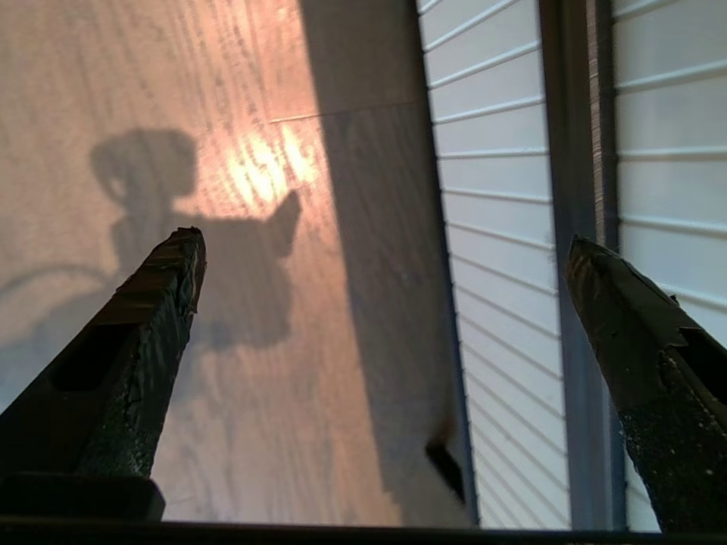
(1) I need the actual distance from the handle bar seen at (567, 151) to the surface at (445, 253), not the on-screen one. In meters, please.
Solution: They're about 0.174 m apart.
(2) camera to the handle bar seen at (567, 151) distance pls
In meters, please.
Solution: It's about 0.171 m away.
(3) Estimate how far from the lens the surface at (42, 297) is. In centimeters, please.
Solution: 37.5 cm from the camera.
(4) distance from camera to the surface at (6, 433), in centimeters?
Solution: Its depth is about 6.4 cm.
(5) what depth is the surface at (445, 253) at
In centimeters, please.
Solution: I'd say 34.2 cm.
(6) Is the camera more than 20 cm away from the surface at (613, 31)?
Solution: no
